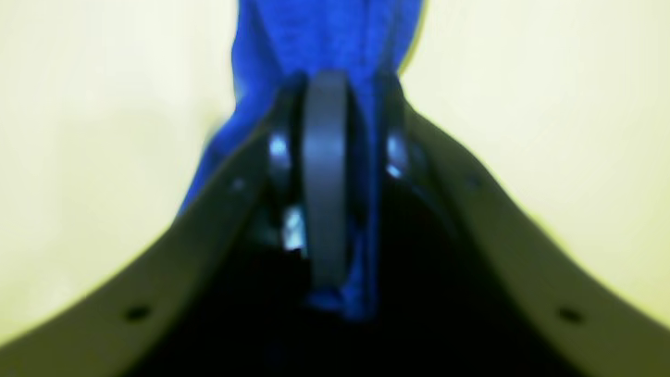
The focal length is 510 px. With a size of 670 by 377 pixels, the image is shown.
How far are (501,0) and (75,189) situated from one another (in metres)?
0.126

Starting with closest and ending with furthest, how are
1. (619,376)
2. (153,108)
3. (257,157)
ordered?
(619,376), (257,157), (153,108)

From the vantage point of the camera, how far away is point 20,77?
147 millimetres

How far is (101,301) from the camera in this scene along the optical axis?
0.069 meters

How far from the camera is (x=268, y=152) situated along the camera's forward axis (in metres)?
0.097

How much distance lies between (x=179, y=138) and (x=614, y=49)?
0.384ft

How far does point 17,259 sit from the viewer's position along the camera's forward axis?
0.149m

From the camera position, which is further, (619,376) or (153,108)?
(153,108)

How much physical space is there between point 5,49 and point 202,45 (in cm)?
5.9

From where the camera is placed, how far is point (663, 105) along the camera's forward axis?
0.403ft

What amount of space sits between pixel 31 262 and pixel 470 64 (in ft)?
0.430

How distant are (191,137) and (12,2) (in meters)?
0.068

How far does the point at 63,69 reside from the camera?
144mm

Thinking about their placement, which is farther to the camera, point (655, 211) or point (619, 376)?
point (655, 211)

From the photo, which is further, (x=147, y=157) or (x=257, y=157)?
(x=147, y=157)

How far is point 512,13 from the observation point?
131 millimetres

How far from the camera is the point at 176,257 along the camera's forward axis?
0.251 feet

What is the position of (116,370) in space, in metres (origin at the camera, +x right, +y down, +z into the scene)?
(-0.022, 0.018, 0.056)

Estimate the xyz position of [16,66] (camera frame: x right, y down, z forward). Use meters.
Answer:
(-0.089, -0.035, 0.147)

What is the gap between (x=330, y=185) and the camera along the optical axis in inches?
3.91

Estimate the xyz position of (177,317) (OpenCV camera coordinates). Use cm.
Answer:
(-1.9, 1.5, 6.5)

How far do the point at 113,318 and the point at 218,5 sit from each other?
0.095 meters

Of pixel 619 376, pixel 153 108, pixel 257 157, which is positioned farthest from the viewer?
pixel 153 108
